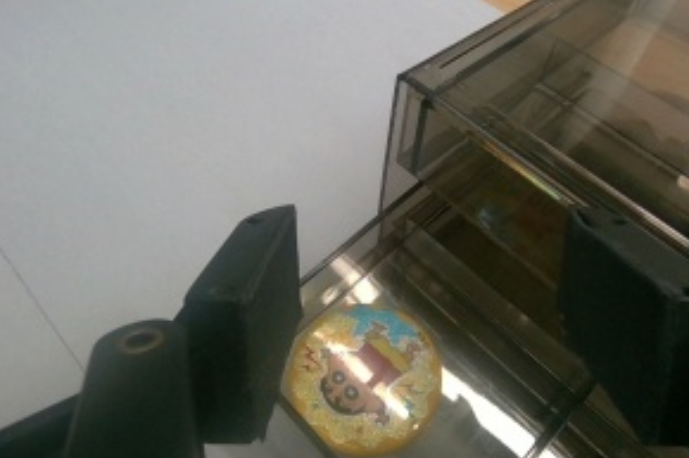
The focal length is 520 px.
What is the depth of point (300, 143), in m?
0.255
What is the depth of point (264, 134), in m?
0.256
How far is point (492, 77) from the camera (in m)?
0.138
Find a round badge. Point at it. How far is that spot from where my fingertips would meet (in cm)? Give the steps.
Where the fingertips would meet: at (424, 245), depth ≈ 11.2 cm
Round badge: at (364, 361), depth ≈ 15.0 cm
Forward = object depth - fingertip depth = 15.0 - 11.2 = 3.8 cm
Right of the fingertips ≈ -1.4 cm
Down from the fingertips ≈ 3.6 cm
Total distance = sqrt(forward^2 + right^2 + down^2) = sqrt(3.8^2 + (-1.4)^2 + 3.6^2) = 5.4 cm
